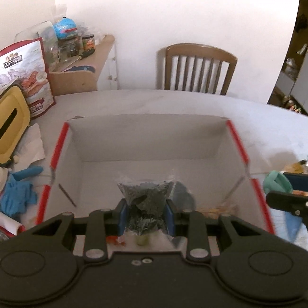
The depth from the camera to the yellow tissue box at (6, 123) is 28.8 cm.
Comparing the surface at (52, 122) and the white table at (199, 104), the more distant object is the white table at (199, 104).
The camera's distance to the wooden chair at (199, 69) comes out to 100.6 cm.
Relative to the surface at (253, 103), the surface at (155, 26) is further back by 31.9 cm.
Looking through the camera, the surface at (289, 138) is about 43.7 cm away.
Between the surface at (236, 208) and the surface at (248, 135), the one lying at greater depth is the surface at (248, 135).
